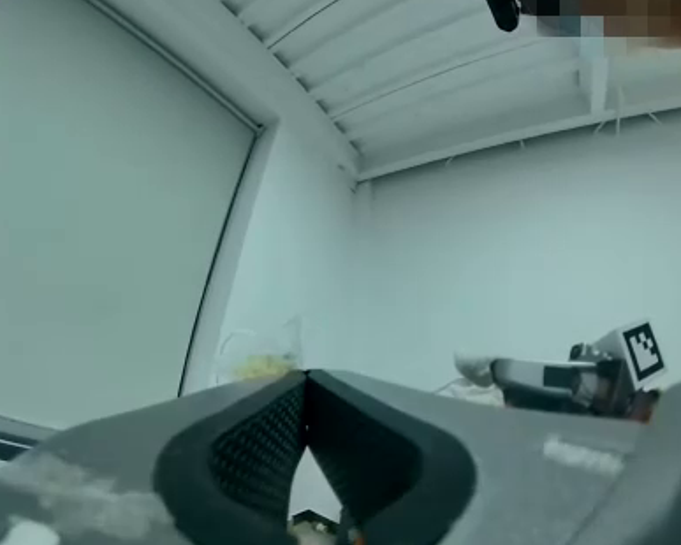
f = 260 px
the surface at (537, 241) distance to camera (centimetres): 153.4
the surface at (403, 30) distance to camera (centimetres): 116.1
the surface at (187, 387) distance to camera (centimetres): 110.4
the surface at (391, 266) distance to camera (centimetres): 199.1
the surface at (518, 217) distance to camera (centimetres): 163.6
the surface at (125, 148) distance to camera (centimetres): 88.3
